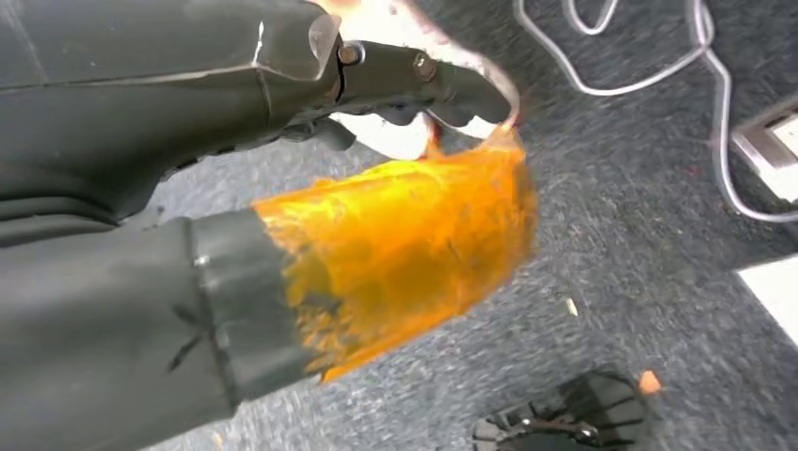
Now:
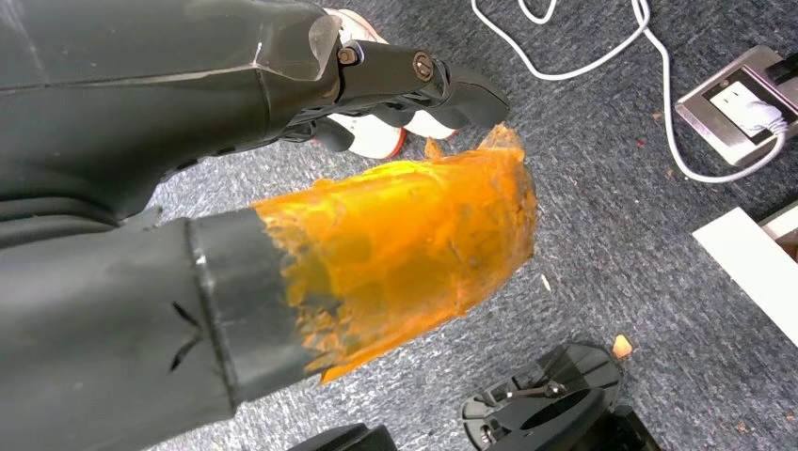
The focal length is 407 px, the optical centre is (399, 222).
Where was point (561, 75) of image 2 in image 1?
[608, 91]
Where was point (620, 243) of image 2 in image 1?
[657, 274]
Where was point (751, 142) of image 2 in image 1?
out of view
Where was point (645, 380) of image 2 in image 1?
[671, 421]
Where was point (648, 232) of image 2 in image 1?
[690, 266]
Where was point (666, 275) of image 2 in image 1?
[706, 314]
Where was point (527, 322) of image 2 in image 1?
[549, 346]
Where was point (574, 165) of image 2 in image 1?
[615, 187]
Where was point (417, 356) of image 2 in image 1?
[429, 368]
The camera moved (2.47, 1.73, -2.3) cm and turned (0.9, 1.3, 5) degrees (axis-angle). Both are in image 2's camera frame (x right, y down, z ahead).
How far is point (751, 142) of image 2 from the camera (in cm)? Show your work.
In image 1: out of view, so can't triangulate
Estimated depth ≈ 47.7 cm
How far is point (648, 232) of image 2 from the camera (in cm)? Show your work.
In image 1: (690, 266)
Lens distortion: small
Corrected for the turn = (690, 266) rotated by (-0.9, -1.3, -5) degrees = (680, 247)
Parallax in x = 680 - 648 = 32 px
Pixels from centre = 680 - 399 = 281 px
Depth = (focal length × move right - pixels from centre × move ahead) / parallax = (407 × 2.47 - 281 × (-2.3)) / 32 = (1005.29 - (-646.3)) / 32 = 1651.59 / 32 = 51.6 cm
